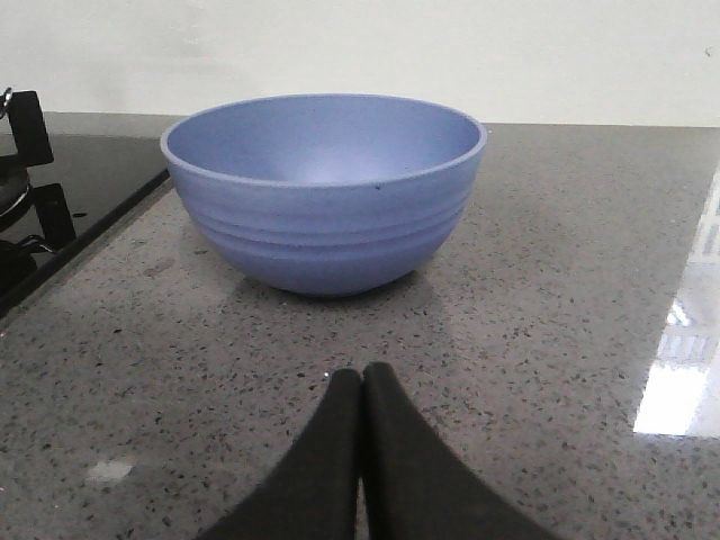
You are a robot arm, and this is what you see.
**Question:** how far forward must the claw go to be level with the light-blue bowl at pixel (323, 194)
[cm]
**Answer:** 9.4

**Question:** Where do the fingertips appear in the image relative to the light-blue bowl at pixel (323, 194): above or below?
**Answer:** below

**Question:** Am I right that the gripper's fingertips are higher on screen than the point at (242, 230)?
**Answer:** no

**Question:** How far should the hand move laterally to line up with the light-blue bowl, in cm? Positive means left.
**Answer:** 1.4

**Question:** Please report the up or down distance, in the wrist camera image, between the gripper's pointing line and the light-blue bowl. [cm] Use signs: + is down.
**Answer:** -2.3

